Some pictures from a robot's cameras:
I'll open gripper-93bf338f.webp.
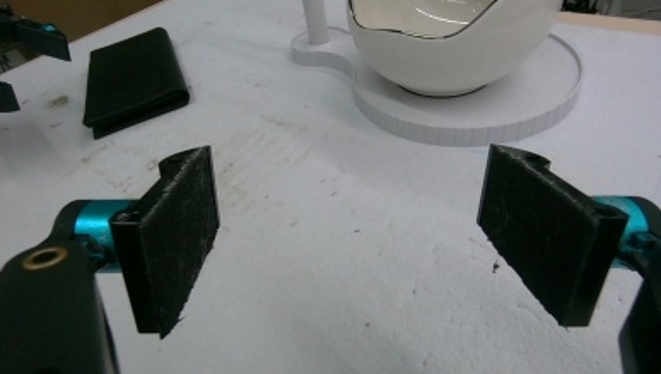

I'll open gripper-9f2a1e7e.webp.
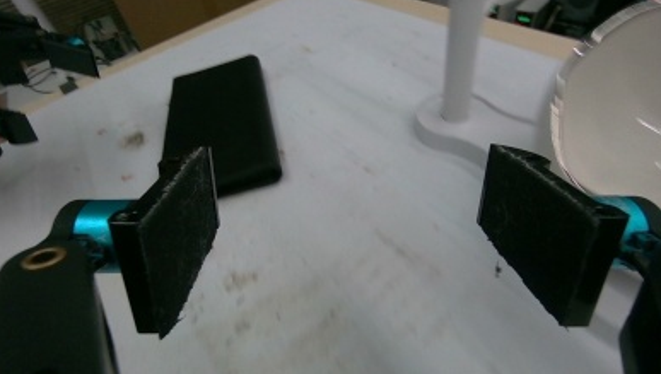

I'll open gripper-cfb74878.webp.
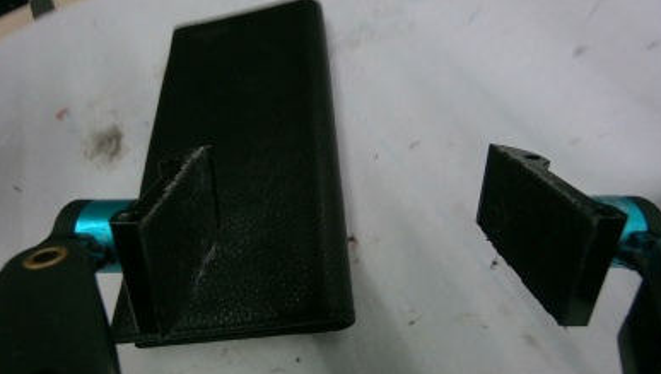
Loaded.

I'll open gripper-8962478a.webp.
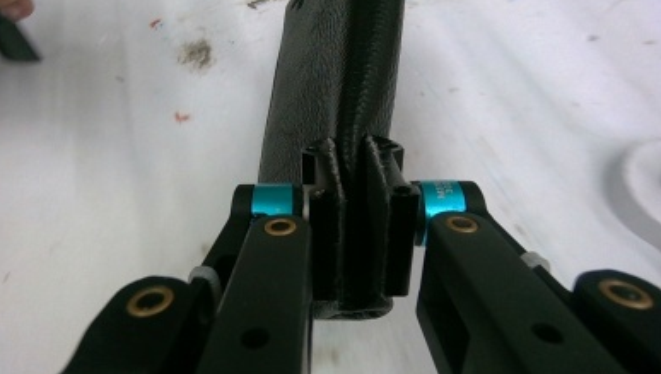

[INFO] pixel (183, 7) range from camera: 11.1 inches
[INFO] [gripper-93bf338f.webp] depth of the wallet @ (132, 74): 14.6 inches
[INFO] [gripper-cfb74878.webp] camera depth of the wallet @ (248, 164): 6.6 inches
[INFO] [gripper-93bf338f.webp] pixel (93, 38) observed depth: 20.8 inches
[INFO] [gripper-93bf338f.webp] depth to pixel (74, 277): 2.3 inches
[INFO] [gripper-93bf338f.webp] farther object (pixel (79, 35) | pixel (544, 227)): pixel (79, 35)
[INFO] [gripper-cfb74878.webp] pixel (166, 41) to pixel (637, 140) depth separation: 3.6 inches
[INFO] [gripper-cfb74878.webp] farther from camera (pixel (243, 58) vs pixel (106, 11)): pixel (106, 11)
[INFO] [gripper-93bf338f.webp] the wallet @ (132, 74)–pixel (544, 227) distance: 15.7 inches
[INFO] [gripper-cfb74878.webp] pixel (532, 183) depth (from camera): 3.4 inches
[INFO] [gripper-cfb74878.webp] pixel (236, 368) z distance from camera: 5.6 inches
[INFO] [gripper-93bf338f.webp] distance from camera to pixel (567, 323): 3.2 inches
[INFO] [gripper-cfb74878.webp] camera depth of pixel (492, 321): 5.4 inches
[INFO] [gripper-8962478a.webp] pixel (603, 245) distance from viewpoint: 7.3 inches
